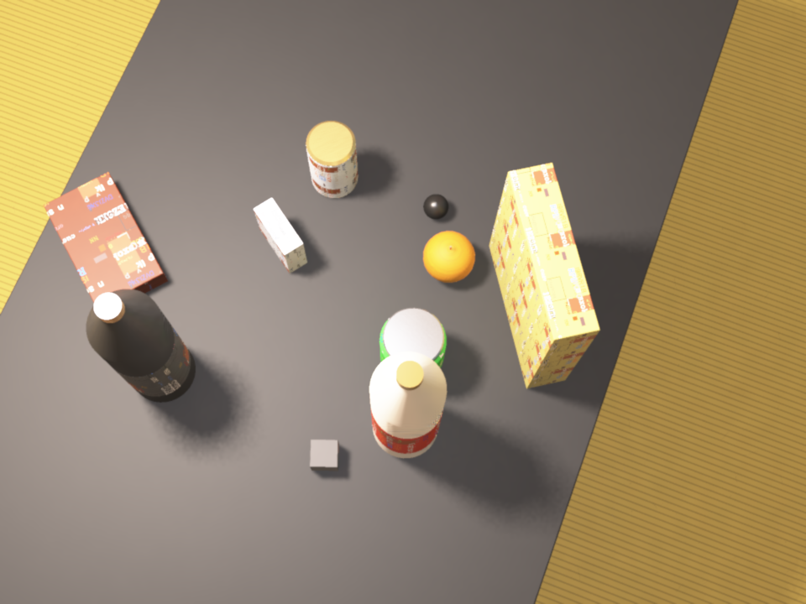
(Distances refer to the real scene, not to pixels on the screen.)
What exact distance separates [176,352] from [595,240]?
604mm

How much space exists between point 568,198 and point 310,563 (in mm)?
622

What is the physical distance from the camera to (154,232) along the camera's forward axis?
1565 mm

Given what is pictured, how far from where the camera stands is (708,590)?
2.27 m

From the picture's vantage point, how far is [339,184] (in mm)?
1533

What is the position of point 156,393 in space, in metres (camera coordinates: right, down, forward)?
(-0.320, 0.119, 1.443)

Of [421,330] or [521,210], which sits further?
[421,330]

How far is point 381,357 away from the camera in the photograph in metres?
1.48

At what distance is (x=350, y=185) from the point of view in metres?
1.56

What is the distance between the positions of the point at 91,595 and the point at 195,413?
264mm

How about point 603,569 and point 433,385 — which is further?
point 603,569

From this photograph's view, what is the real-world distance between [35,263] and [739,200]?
63.23 inches

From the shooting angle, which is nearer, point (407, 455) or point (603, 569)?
point (407, 455)

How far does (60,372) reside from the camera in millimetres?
1506

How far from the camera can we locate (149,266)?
4.961ft

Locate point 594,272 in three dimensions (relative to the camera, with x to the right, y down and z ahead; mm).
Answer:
(268, -42, 1557)

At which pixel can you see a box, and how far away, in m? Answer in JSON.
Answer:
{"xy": [104, 239], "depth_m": 1.522}

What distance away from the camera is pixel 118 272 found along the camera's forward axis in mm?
1509
